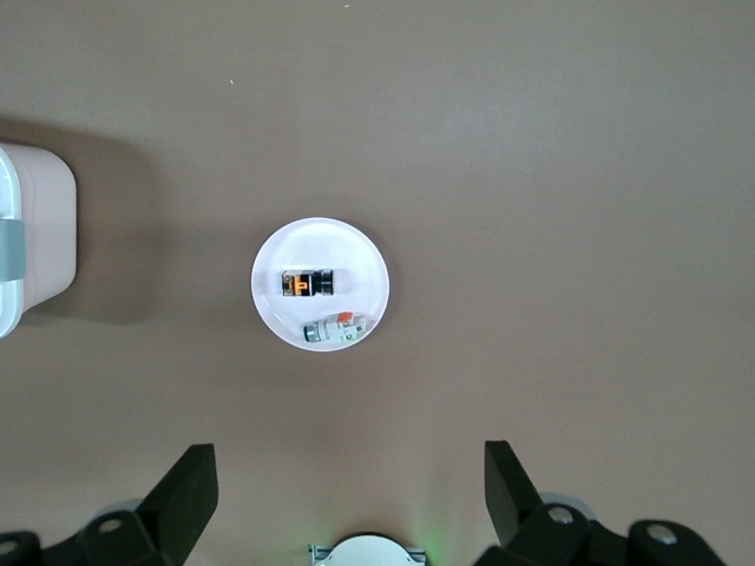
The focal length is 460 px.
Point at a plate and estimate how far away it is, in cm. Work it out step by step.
Position in the image: (315, 244)
Endpoints: (251, 284), (388, 284)
Apparent span = 388 - 251 = 137 px
Physical span ≈ 18.3 cm
Depth = focal length · physical span / apparent span = 460 · 18.3 / 137 = 61.4 cm
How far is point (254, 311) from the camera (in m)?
0.639
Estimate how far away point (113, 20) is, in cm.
55.2
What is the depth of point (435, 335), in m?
0.640
